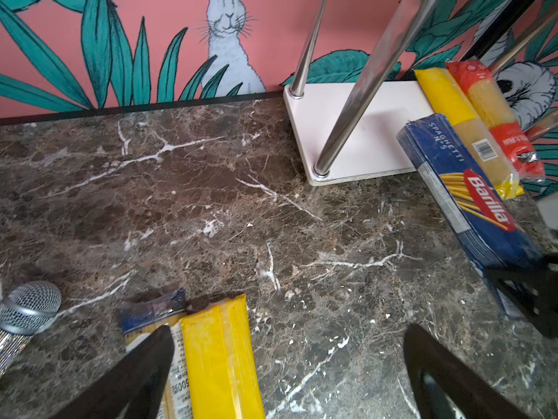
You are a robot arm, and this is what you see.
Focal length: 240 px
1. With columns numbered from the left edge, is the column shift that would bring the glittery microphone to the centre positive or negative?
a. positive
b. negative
a
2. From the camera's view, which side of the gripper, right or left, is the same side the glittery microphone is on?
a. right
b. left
b
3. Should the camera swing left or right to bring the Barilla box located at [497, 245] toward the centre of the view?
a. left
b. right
b
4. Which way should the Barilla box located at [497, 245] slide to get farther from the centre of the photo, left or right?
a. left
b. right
b
